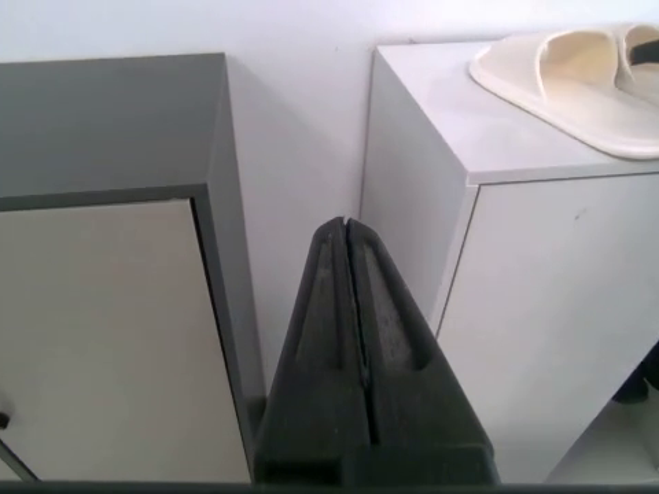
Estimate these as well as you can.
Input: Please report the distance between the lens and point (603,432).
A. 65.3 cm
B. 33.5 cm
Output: A
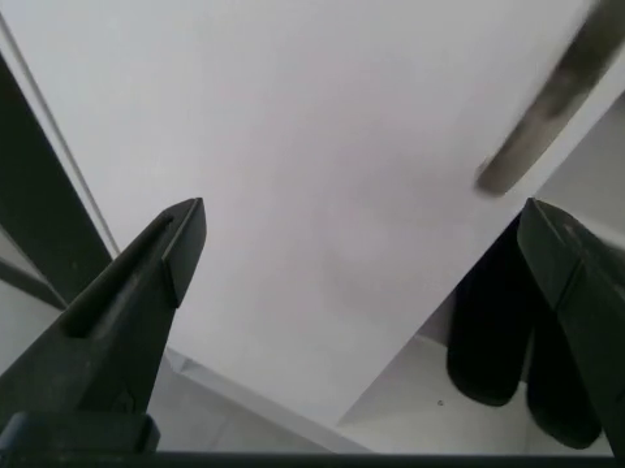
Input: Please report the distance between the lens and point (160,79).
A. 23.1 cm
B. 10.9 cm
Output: A
